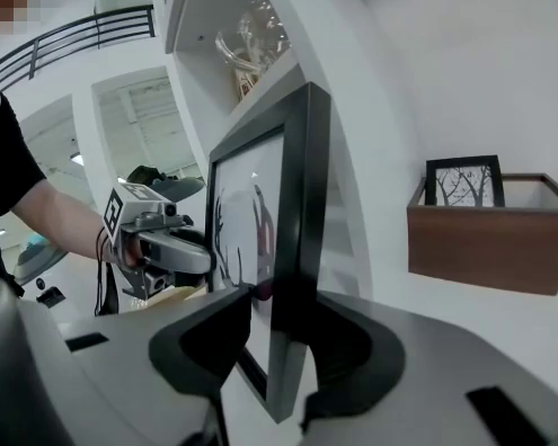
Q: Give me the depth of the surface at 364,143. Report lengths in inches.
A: Around 4.1 inches.
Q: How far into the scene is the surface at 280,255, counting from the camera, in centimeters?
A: Approximately 9.7 centimeters.
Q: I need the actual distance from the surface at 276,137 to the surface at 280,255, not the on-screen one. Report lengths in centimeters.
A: About 7.1 centimeters apart.
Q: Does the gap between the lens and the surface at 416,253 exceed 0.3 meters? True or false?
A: False
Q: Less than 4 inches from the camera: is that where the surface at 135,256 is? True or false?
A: False
